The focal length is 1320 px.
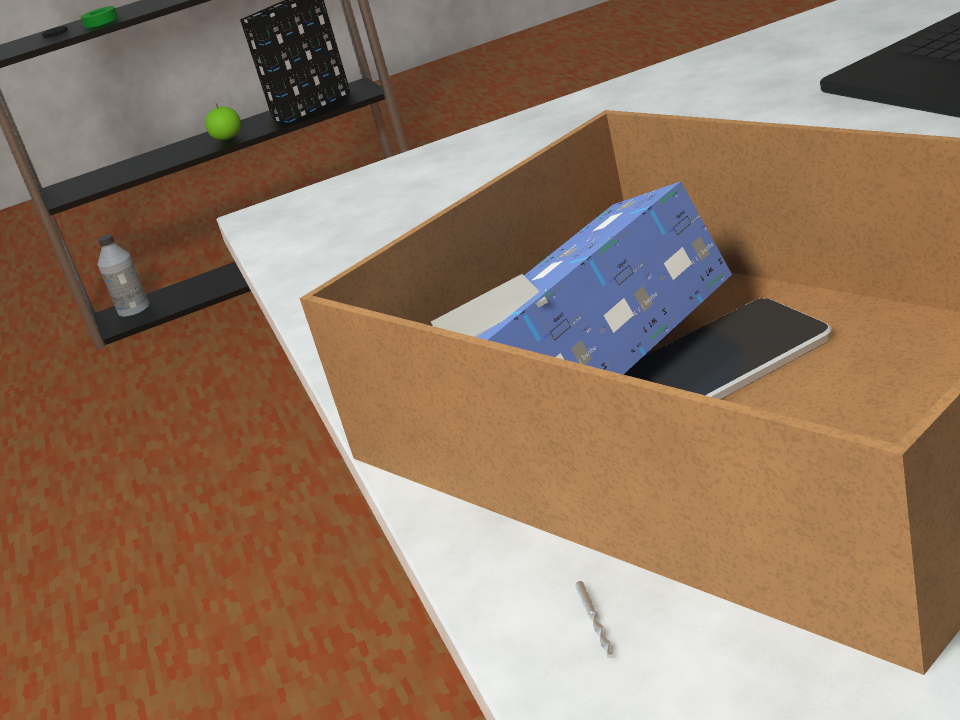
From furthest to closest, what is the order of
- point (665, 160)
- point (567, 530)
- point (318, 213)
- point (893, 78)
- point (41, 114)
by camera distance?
point (41, 114) > point (318, 213) > point (893, 78) > point (665, 160) > point (567, 530)

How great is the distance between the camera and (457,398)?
29.16 inches

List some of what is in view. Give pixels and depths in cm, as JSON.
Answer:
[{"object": "tile", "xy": [489, 308], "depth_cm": 81.1}]

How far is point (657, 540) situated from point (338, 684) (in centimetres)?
105.2

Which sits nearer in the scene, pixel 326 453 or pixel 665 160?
pixel 665 160

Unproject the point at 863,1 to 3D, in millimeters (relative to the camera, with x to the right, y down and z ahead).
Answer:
(419, -392, 1445)

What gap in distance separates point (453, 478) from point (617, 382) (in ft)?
0.60

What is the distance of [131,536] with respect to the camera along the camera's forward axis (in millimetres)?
2060

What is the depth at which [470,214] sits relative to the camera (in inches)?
34.98

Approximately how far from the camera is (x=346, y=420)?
84.4 cm

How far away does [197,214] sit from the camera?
10.806 feet

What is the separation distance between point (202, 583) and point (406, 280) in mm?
1164

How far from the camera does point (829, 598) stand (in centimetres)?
60.7

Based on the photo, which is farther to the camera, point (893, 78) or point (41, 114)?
point (41, 114)

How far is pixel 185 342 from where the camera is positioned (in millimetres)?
2644

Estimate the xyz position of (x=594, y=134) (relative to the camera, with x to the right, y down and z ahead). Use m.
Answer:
(0.083, -0.164, 0.962)

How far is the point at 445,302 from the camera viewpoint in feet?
2.91

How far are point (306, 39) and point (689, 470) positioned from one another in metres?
2.23
